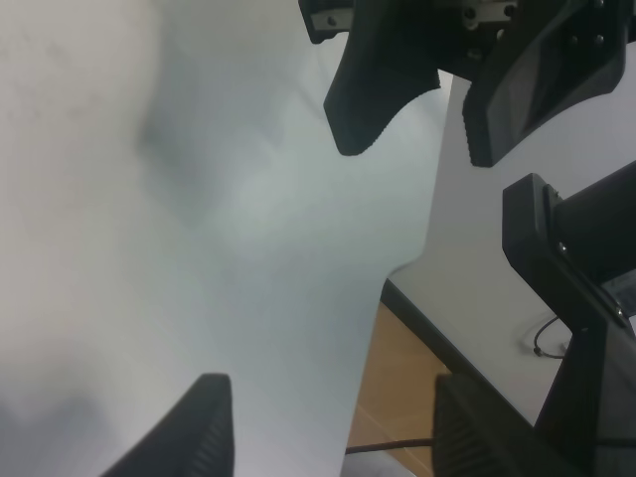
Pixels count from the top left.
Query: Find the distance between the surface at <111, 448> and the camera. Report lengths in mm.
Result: The surface at <111, 448> has a depth from the camera of 162 mm.
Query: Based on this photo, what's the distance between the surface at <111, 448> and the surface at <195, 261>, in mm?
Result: Between the surface at <111, 448> and the surface at <195, 261>, the distance is 69 mm.
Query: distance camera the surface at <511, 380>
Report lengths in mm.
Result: In this image, the depth of the surface at <511, 380> is roughly 1705 mm.
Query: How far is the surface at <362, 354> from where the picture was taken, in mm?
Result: The distance from the camera to the surface at <362, 354> is 260 mm.
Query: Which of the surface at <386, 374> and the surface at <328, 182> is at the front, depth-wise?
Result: In the depth comparison of the surface at <386, 374> and the surface at <328, 182>, the closer one is the surface at <328, 182>.
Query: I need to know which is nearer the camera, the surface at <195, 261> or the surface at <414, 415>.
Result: Between the surface at <195, 261> and the surface at <414, 415>, the one that comes first in depth is the surface at <195, 261>.
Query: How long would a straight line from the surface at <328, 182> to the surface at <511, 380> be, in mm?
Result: The surface at <328, 182> and the surface at <511, 380> are 1560 mm apart.
